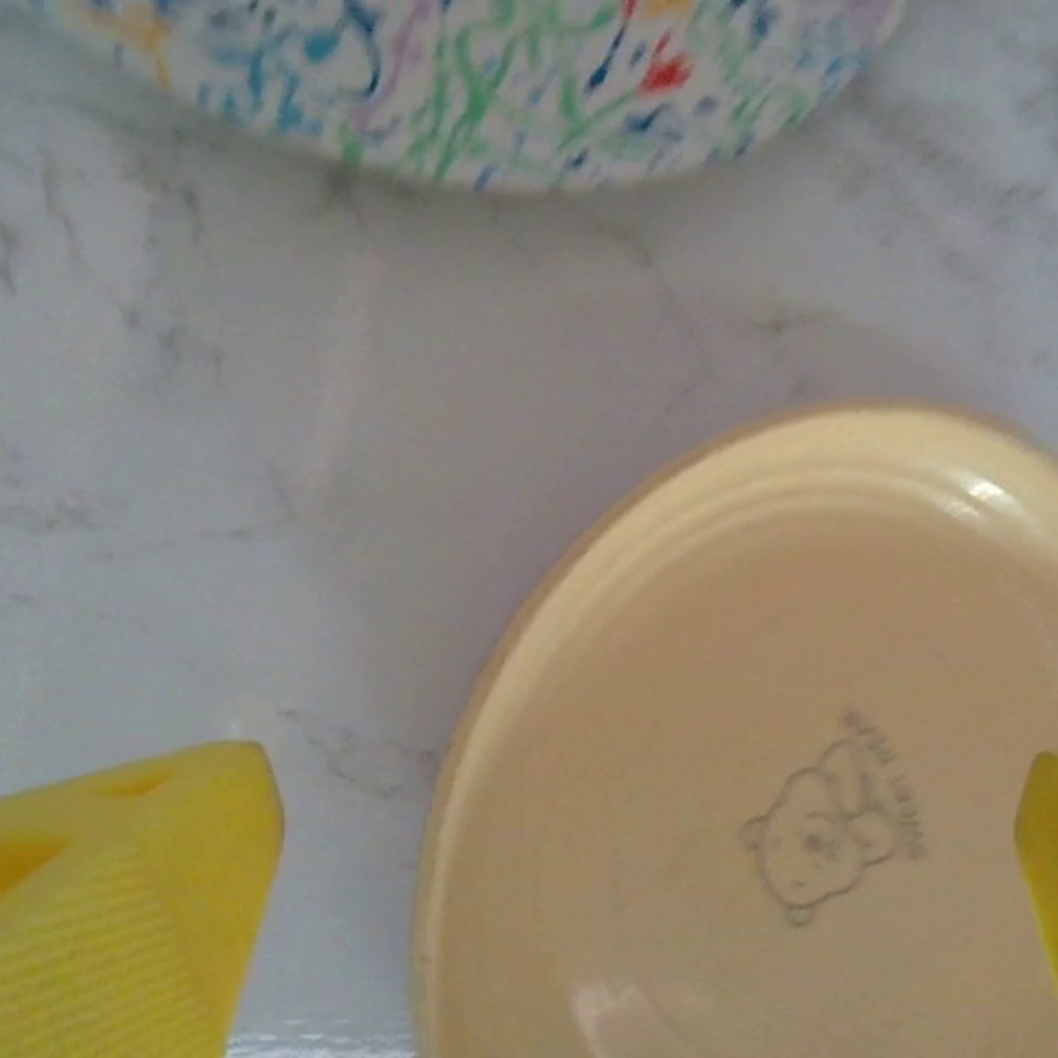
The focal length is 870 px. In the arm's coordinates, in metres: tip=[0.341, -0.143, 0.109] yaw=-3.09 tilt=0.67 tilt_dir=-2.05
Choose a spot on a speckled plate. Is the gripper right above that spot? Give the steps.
Speckled plate: at (479, 93)
Going straight down, the gripper lands at: (508, 700)
Offset right in the picture: about -0.006 m
Offset up in the picture: about 0.121 m
Picture right, in the arm's axes = (cos(yaw), sin(yaw)) = (cos(-3.09), sin(-3.09)) = (-0.999, -0.052)
Picture up, in the arm's axes = (-sin(yaw), cos(yaw)) = (0.052, -0.999)
Move = offset right * picture right + offset up * picture up = -0.006 * (-0.999, -0.052) + 0.121 * (0.052, -0.999) = (0.012, -0.121) m
New position = tip + move = (0.341, -0.143) + (0.012, -0.121) = (0.353, -0.264) m
Length of the move = sqrt(0.012^2 + (-0.121)^2) = 0.122 m
Lined up (within 0.02 m)? 0.122 >= 0.02, so no
